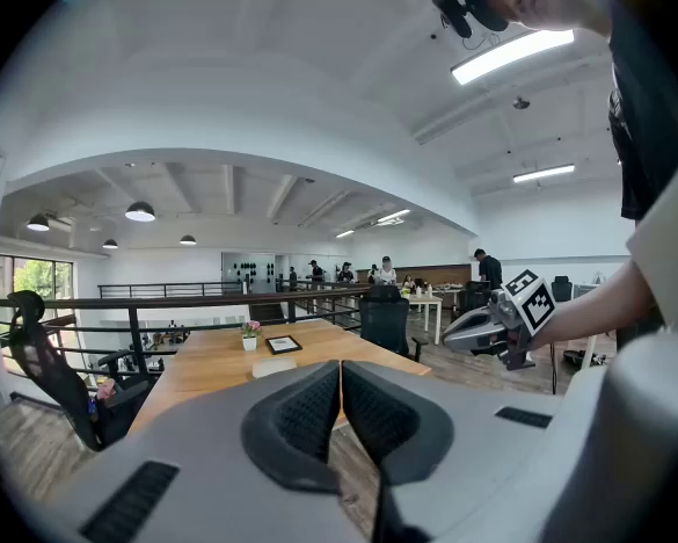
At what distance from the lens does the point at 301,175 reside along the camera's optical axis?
1634 mm

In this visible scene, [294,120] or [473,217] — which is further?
[473,217]

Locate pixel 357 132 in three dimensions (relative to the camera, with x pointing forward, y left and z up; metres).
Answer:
(1.911, -0.241, 1.784)

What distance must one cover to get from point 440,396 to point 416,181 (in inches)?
119.81

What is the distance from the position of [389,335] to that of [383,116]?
306.0 cm

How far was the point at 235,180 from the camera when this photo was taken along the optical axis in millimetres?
3822

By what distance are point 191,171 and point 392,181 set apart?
441.5 cm

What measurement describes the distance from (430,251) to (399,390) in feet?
18.632

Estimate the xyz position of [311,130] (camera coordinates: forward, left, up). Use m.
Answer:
(1.558, 0.289, 1.497)

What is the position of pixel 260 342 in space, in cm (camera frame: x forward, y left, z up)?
(88.0, 43.9, -39.7)

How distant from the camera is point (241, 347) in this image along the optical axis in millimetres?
799

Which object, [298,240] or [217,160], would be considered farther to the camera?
[298,240]

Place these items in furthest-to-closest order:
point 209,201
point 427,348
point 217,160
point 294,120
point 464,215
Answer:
point 209,201 → point 464,215 → point 427,348 → point 294,120 → point 217,160

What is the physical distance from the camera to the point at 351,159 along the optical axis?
5.882ft

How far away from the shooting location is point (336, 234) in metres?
6.329

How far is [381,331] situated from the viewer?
161.9 centimetres

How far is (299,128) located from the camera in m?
1.486

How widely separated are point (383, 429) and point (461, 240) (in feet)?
18.203

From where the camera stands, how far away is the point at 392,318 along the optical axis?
1.620 meters

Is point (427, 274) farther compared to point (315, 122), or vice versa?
point (427, 274)

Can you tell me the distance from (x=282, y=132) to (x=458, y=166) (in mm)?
3684

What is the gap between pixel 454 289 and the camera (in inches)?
153.63

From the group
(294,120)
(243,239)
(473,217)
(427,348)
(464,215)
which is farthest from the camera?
(243,239)
